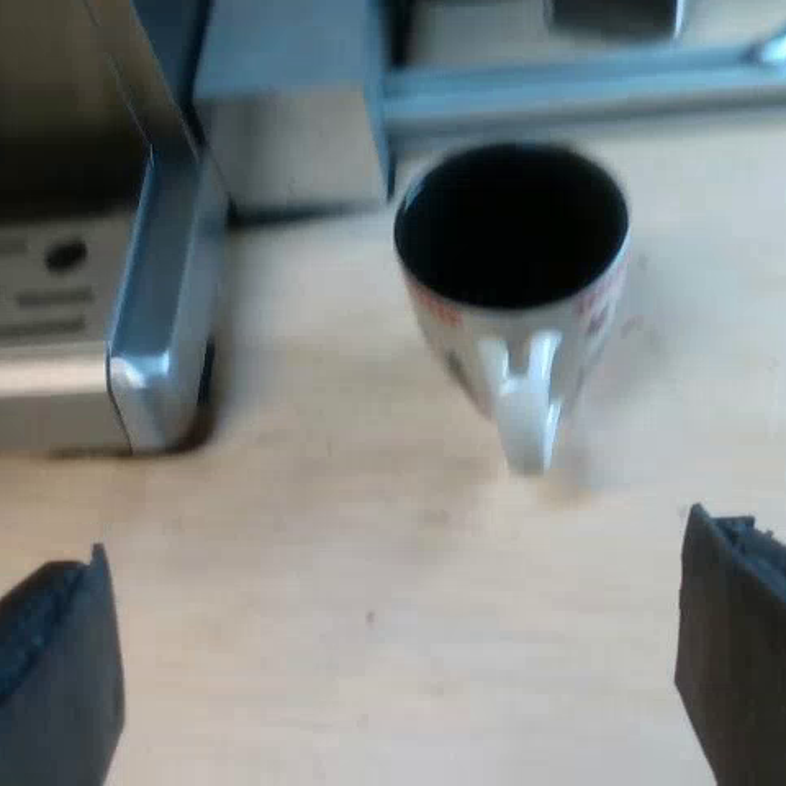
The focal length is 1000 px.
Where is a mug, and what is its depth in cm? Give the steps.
Position in the image: (513, 279)
Edge pixels: (496, 427), (519, 143)
Size in pixels = √((519 − 496)² + (427 − 143)²) = 285 px
True size ≈ 10.7 cm
Depth = focal length × true size ÷ size in pixels = 1000 × 10.7 ÷ 285 = 37.5 cm
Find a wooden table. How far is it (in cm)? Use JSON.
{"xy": [333, 541], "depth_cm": 40.8}
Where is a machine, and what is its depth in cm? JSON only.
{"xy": [161, 328], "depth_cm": 41.8}
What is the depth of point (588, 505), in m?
0.398
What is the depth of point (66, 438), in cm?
42.3
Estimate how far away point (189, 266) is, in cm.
43.8
